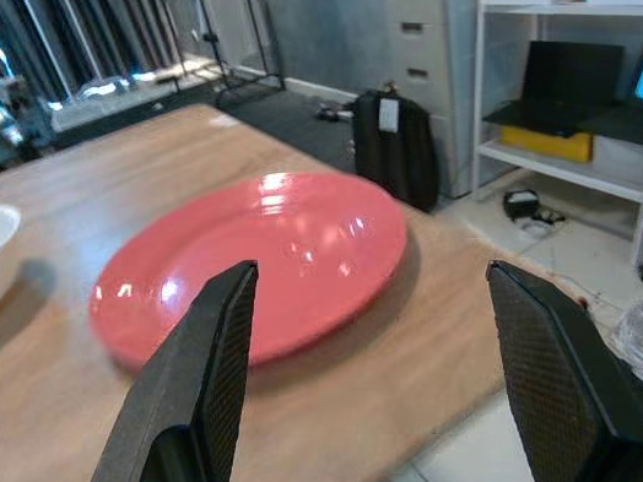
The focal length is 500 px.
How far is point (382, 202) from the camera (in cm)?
34.4
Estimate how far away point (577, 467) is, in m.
0.068
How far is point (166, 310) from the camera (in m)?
0.293
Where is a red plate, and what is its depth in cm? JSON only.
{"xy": [324, 233], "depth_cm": 33.3}
